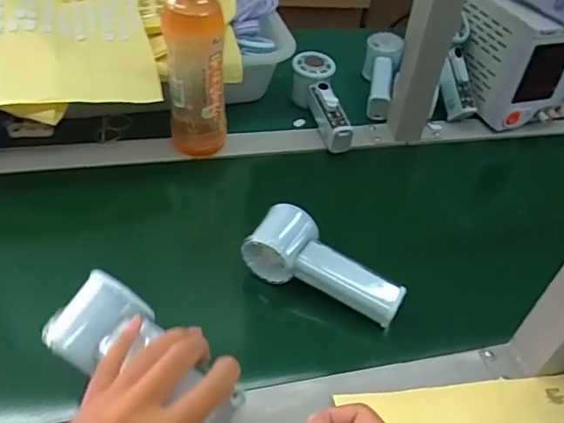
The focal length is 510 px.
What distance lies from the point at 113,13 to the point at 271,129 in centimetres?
25.1

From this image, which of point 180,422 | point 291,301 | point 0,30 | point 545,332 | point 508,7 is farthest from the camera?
point 508,7

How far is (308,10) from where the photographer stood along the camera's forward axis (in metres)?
2.354

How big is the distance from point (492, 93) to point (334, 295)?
389 millimetres

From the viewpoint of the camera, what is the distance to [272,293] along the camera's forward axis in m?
0.514

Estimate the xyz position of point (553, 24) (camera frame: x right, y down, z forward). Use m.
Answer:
(0.320, -0.220, 0.597)

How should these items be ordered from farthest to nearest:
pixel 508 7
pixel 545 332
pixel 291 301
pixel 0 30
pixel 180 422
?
pixel 508 7 → pixel 0 30 → pixel 291 301 → pixel 545 332 → pixel 180 422

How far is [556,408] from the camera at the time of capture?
42.2 centimetres

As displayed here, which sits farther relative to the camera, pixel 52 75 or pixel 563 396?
pixel 52 75

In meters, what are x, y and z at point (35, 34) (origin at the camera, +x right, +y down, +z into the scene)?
(-0.269, -0.194, 0.571)

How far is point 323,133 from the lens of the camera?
649mm

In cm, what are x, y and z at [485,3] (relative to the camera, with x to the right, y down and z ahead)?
(26.7, -27.4, 66.7)

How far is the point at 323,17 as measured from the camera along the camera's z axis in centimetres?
236.6

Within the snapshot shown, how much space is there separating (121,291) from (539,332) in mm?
339

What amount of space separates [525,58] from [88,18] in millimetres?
536

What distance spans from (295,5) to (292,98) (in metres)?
1.715

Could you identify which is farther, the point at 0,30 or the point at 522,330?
the point at 0,30

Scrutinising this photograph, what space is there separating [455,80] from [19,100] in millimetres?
527

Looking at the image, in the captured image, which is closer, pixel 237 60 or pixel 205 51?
pixel 205 51

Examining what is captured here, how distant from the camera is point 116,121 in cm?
66.6

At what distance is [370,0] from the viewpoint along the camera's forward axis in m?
2.197

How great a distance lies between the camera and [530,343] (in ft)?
1.430

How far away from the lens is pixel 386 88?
68.7cm
